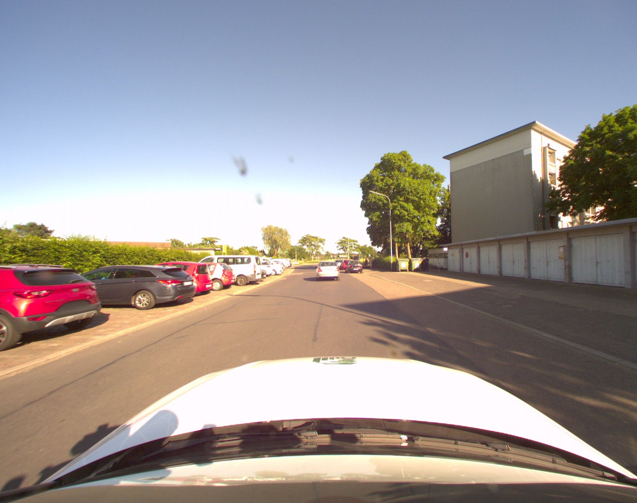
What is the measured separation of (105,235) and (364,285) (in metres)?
14.3

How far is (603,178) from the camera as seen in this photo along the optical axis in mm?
21767

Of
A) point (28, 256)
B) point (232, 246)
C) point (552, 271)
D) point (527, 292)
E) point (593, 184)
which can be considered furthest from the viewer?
point (232, 246)

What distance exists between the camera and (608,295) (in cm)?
916

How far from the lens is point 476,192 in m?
35.3

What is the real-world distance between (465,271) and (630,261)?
46.0 ft

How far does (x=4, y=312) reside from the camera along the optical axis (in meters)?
5.09

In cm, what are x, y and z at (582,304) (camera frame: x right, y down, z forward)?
(790, 156, 753)

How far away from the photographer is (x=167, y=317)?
7.89 m

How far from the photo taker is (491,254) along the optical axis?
65.6ft

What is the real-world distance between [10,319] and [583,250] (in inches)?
787

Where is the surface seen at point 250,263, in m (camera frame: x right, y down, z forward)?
(-4.38, 0.77, 17.55)

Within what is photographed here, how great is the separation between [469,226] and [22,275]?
41066mm

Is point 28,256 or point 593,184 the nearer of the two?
point 28,256

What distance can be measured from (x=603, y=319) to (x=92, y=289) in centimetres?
1175

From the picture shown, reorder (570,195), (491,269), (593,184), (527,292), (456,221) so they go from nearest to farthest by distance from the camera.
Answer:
(527,292) < (491,269) < (593,184) < (570,195) < (456,221)

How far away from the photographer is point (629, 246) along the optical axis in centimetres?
1027

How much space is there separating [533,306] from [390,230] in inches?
870

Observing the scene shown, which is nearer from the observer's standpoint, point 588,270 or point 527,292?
point 527,292

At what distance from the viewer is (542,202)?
30.3 m

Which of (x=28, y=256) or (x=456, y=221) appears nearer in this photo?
(x=28, y=256)

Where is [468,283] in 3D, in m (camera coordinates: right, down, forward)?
(8.25, 1.73, 14.12)

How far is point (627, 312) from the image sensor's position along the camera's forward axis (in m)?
6.28
